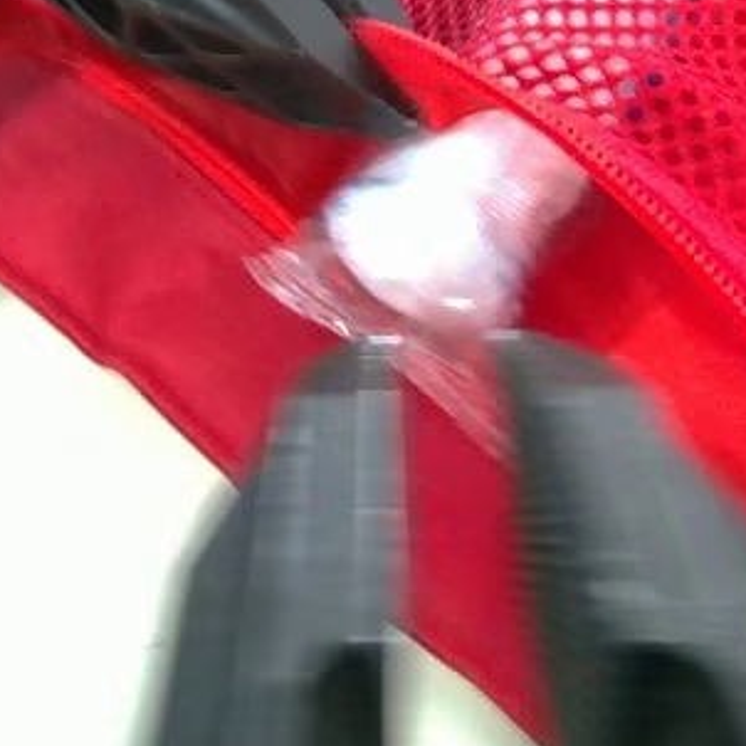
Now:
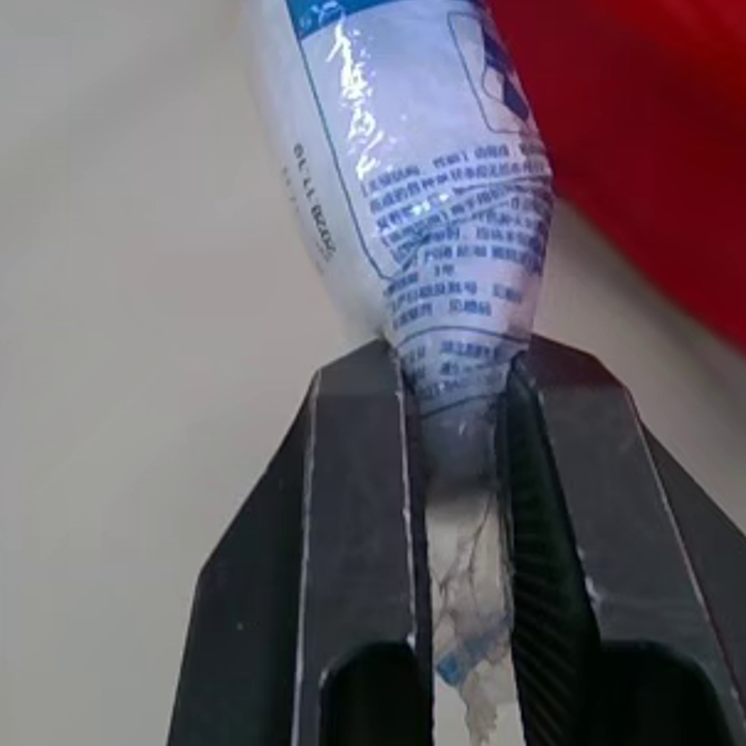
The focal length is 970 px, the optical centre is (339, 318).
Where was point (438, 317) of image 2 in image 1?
moved
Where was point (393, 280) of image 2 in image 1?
moved
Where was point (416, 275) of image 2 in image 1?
moved
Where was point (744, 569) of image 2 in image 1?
on the gripper
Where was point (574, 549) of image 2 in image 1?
on the gripper
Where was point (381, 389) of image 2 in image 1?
on the gripper
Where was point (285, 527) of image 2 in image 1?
on the gripper
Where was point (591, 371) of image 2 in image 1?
on the gripper
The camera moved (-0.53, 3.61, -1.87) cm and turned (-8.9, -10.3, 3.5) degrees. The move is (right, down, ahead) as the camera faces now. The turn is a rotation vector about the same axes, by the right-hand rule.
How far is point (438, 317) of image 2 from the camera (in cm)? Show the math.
In image 1: it moved, so can't triangulate
Depth by eye ≈ 8.9 cm
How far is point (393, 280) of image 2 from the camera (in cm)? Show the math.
In image 1: it moved, so can't triangulate
Depth by eye ≈ 9.1 cm
